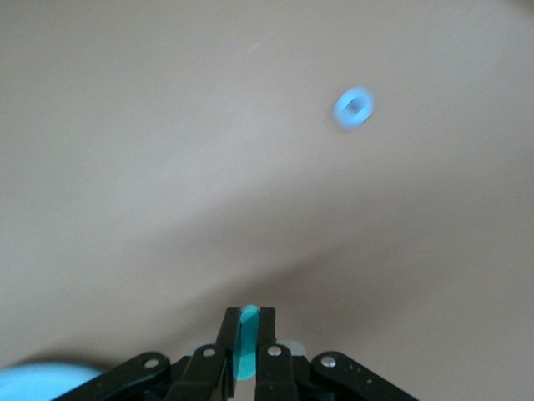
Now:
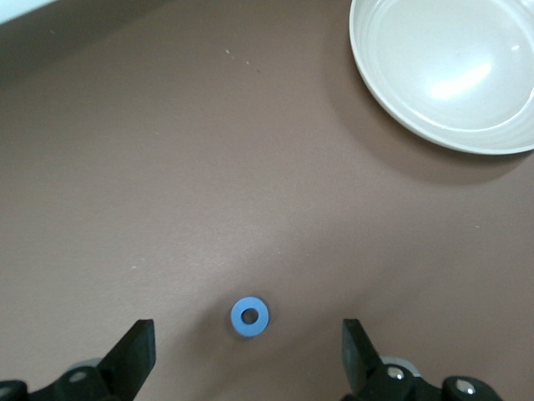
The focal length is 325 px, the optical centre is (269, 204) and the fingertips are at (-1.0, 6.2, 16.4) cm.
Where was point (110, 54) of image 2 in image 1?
out of view
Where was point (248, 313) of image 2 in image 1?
[352, 106]
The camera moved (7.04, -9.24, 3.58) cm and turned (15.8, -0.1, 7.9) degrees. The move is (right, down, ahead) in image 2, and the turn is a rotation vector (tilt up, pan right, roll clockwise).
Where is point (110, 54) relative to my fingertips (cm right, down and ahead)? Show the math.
Match in image 1: out of view, so can't triangulate
Estimated depth ≈ 26.2 cm
Right of the camera ≈ -13.0 cm
Down from the camera ≈ -12.2 cm
Offset = (right, down, depth) − fingertips = (-13.0, -12.2, 26.2) − (-1.0, 6.2, 16.4) = (-12.0, -18.4, 9.8) cm
Between the fingers? no
